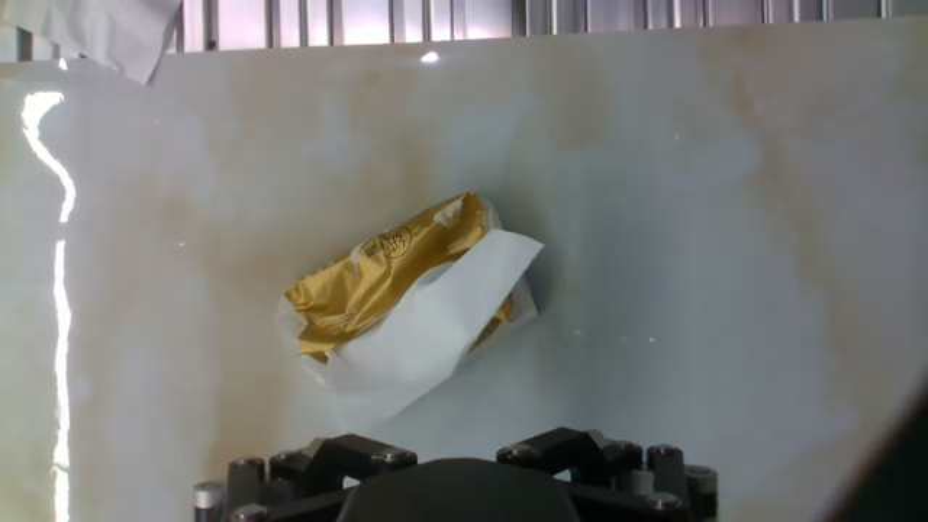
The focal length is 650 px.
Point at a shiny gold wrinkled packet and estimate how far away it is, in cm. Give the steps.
Position in the image: (342, 297)
Endpoints: (306, 324), (477, 197)
Size in the image = √((477 - 306)² + (324 - 197)²) = 213 px
True size ≈ 13.2 cm
Depth = focal length · true size / size in the image = 650 · 13.2 / 213 = 40.3 cm
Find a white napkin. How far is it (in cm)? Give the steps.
Position in the image: (384, 369)
Endpoints: (331, 396), (529, 262)
Size in the image = √((529 - 331)² + (396 - 262)²) = 239 px
True size ≈ 12.6 cm
Depth = focal length · true size / size in the image = 650 · 12.6 / 239 = 34.3 cm
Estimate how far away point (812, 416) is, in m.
0.43
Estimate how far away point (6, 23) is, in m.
0.42
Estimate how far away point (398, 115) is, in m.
0.43
